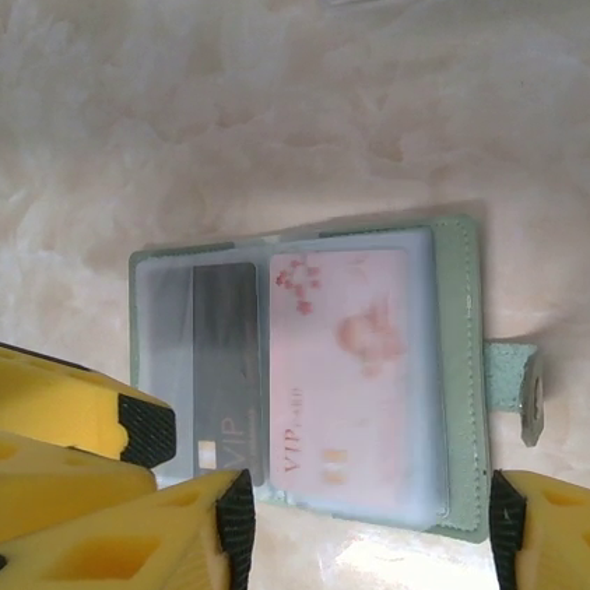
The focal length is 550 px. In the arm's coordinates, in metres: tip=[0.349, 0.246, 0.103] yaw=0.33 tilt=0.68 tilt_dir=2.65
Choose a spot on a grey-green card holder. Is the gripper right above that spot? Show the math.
Grey-green card holder: pixel (460, 369)
Where the gripper would land: (509, 408)
Offset right in the picture ≈ -0.015 m
Offset up in the picture ≈ 0.012 m
Picture right, in the arm's axes = (cos(yaw), sin(yaw)) = (cos(0.33), sin(0.33)) = (0.946, 0.324)
Picture up, in the arm's axes = (-sin(yaw), cos(yaw)) = (-0.324, 0.946)
Move = offset right × picture right + offset up × picture up = -0.015 × (0.946, 0.324) + 0.012 × (-0.324, 0.946) = (-0.018, 0.006) m
New position = tip + move = (0.349, 0.246) + (-0.018, 0.006) = (0.331, 0.252) m
Distance to move = √((-0.018)² + 0.006²) = 0.019 m
Lined up (within 0.02 m)? 0.019 < 0.02, so yes
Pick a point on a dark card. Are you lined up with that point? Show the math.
Dark card: pixel (225, 360)
Where the gripper would land: (509, 408)
Offset right in the picture ≈ -0.110 m
Offset up in the picture ≈ 0.011 m
Picture right, in the arm's axes = (cos(yaw), sin(yaw)) = (cos(0.33), sin(0.33)) = (0.946, 0.324)
Picture up, in the arm's axes = (-sin(yaw), cos(yaw)) = (-0.324, 0.946)
Move = offset right × picture right + offset up × picture up = -0.110 × (0.946, 0.324) + 0.011 × (-0.324, 0.946) = (-0.108, -0.025) m
New position = tip + move = (0.349, 0.246) + (-0.108, -0.025) = (0.241, 0.221) m
Distance to move = √((-0.108)² + (-0.025)²) = 0.111 m
Lined up (within 0.02 m)? 0.111 ≥ 0.02, so no
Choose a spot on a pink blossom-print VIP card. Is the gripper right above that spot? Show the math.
Pink blossom-print VIP card: pixel (348, 360)
Where the gripper would land: (509, 408)
Offset right in the picture ≈ -0.056 m
Offset up in the picture ≈ 0.014 m
Picture right, in the arm's axes = (cos(yaw), sin(yaw)) = (cos(0.33), sin(0.33)) = (0.946, 0.324)
Picture up, in the arm's axes = (-sin(yaw), cos(yaw)) = (-0.324, 0.946)
Move = offset right × picture right + offset up × picture up = -0.056 × (0.946, 0.324) + 0.014 × (-0.324, 0.946) = (-0.058, -0.005) m
New position = tip + move = (0.349, 0.246) + (-0.058, -0.005) = (0.291, 0.241) m
Distance to move = √((-0.058)² + (-0.005)²) = 0.058 m
Lined up (within 0.02 m)? 0.058 ≥ 0.02, so no
